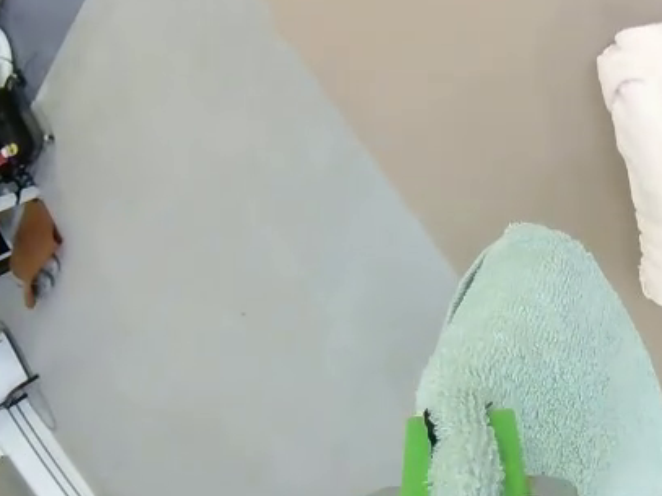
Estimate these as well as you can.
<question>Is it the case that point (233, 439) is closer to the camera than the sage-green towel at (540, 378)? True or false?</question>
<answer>false</answer>
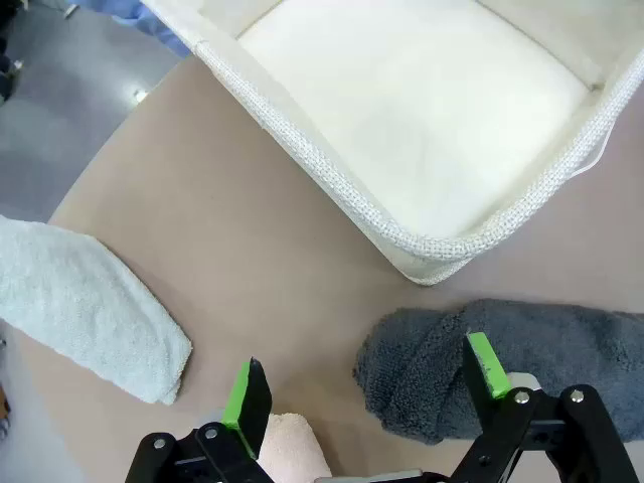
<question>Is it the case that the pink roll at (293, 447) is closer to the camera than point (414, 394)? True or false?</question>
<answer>false</answer>
